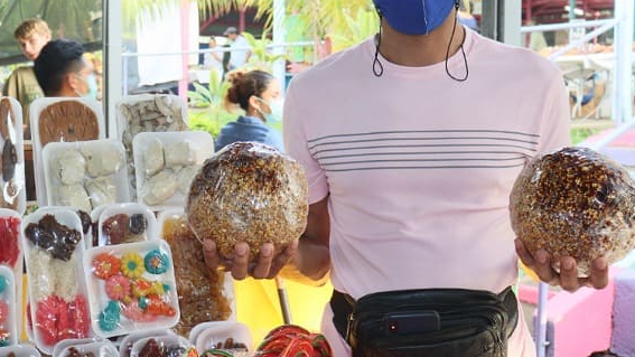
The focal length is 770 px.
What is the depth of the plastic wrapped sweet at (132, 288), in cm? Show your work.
Edge pixels: (126, 244), (137, 332)
Real span ≈ 24.1 cm
Apparent span = √((137 - 126)² + (332 - 244)²) = 89 px
Depth = focal length · real span / apparent span = 770 · 24.1 / 89 = 208.5 cm
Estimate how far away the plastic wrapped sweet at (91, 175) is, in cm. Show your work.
Edge pixels: (43, 175), (128, 175)
Real span ≈ 26.2 cm
Apparent span = 128 - 43 = 85 px
Depth = focal length · real span / apparent span = 770 · 26.2 / 85 = 237.3 cm
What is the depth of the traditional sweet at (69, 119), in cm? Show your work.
Edge pixels: (38, 122), (99, 122)
Real span ≈ 19.8 cm
Apparent span = 99 - 38 = 61 px
Depth = focal length · real span / apparent span = 770 · 19.8 / 61 = 249.9 cm
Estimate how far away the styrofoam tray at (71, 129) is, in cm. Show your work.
Edge pixels: (45, 97), (45, 205)
Real span ≈ 34.5 cm
Apparent span = 205 - 97 = 108 px
Depth = focal length · real span / apparent span = 770 · 34.5 / 108 = 246.0 cm
